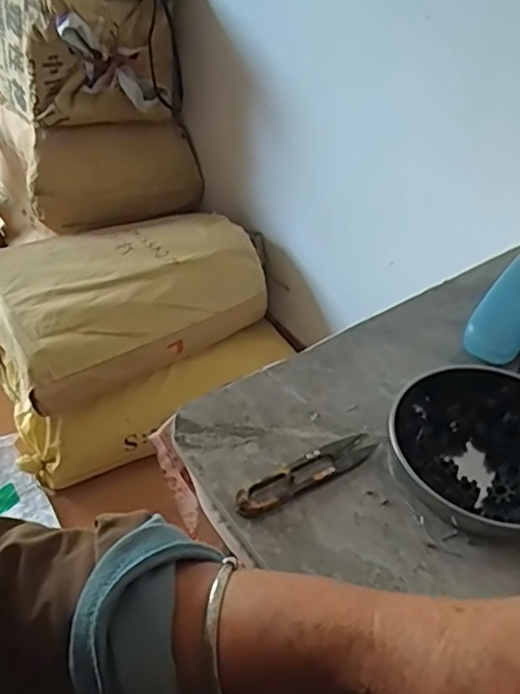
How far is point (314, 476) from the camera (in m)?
0.448
